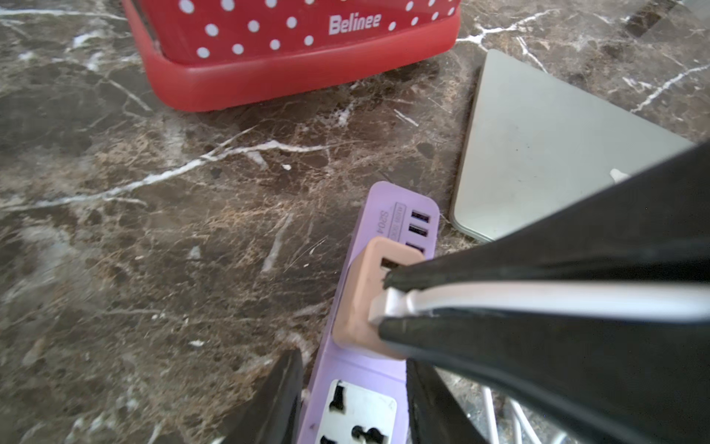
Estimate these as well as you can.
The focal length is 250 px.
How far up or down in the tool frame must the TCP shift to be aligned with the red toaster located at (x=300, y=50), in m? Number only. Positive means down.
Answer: -0.110
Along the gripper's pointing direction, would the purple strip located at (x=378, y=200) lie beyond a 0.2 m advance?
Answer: nope
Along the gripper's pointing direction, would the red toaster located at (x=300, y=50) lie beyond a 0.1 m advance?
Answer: yep
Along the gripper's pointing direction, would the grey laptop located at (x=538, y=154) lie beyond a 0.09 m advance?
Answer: yep
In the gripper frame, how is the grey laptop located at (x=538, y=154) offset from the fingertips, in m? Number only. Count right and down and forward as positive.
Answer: 0.169, -0.038, 0.164
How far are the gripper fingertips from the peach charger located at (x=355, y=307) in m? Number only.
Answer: 0.023
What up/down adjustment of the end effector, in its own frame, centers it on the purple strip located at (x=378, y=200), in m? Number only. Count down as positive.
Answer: -0.028
